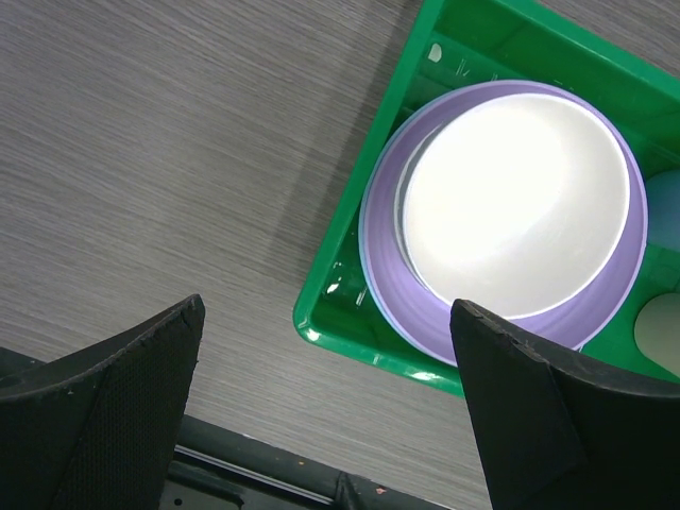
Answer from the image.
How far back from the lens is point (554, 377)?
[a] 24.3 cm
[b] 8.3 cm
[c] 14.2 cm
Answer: b
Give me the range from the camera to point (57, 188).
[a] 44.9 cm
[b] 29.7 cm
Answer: b
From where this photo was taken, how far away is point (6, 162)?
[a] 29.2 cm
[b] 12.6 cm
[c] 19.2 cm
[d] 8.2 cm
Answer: a
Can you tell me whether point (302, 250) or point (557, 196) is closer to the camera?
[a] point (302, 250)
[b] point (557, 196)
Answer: b
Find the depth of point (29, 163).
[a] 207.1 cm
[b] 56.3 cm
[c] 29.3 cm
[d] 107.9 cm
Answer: c
